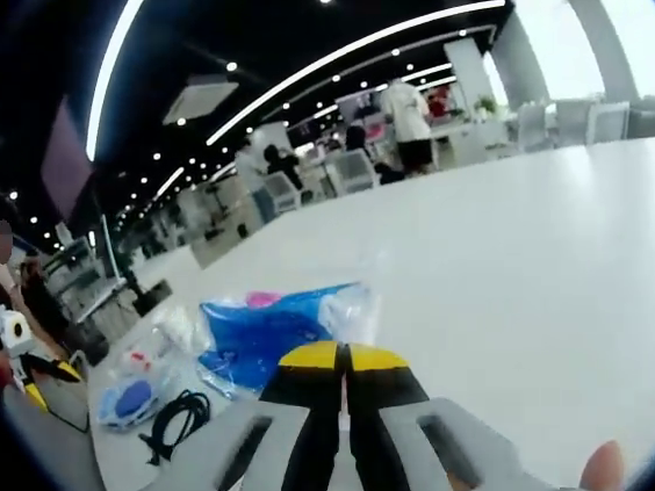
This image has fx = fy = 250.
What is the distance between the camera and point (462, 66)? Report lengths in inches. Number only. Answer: 139.8
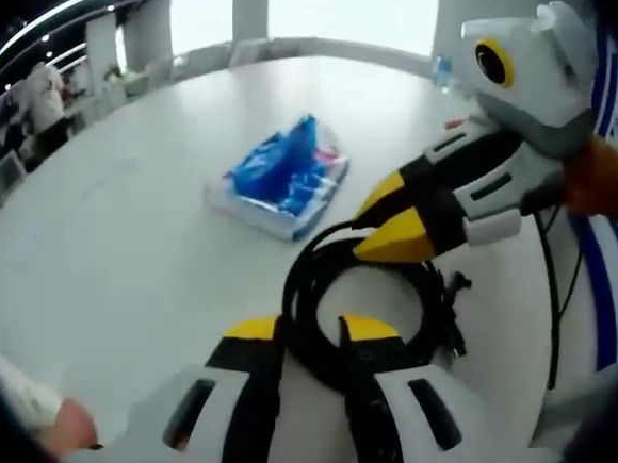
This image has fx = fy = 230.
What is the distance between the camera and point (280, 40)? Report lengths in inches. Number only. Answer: 72.4
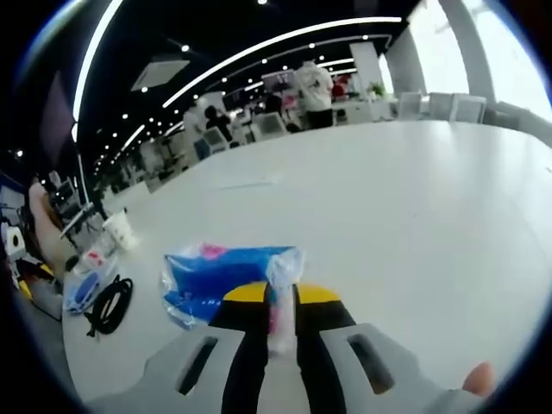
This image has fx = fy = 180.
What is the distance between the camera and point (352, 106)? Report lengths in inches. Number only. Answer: 92.7
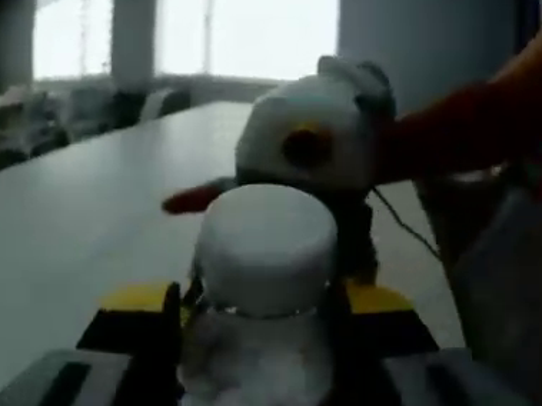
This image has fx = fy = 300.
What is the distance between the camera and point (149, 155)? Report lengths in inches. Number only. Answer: 37.0
